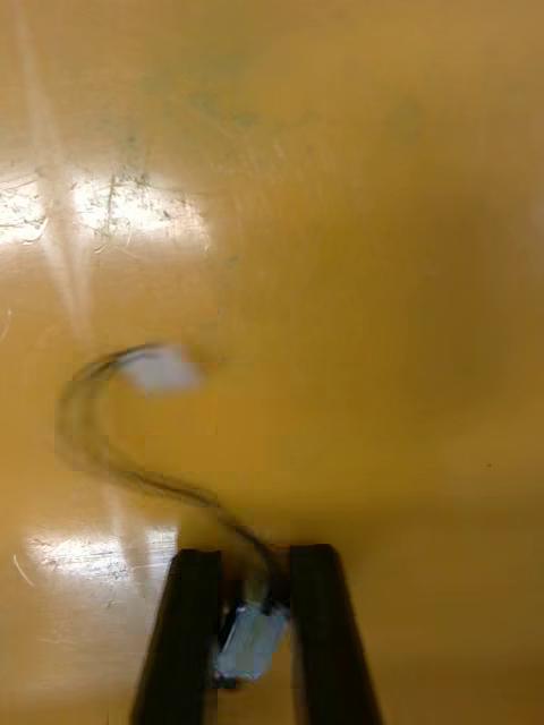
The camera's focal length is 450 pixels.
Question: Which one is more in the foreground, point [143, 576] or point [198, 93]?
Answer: point [198, 93]

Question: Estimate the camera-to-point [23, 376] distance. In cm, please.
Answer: 8.7 centimetres

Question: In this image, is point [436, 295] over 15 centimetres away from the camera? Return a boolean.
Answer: false

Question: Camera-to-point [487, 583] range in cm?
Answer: 10.1 centimetres

